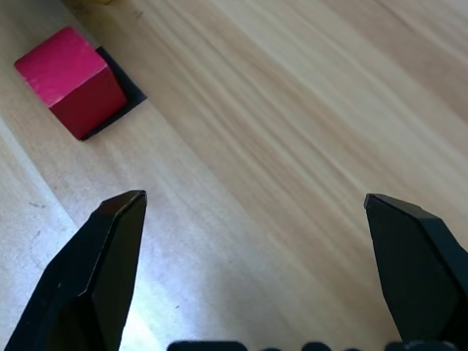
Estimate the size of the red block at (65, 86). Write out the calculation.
Physical size ≈ 3.8 cm
Edge pixels: (45, 103), (101, 58)
Apparent size = √((101 − 45)² + (103 − 58)²) = 72 px
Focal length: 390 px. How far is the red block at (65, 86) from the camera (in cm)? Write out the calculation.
Depth = focal length × physical size / apparent size = 390 × 3.8 / 72 = 20.6 cm
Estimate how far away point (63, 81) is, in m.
0.21
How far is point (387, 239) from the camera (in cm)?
11.5
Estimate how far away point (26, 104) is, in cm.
24.8
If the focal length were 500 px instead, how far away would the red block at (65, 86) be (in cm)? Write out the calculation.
Depth = focal length × physical size / apparent size = 500 × 3.8 / 72 = 26.4 cm
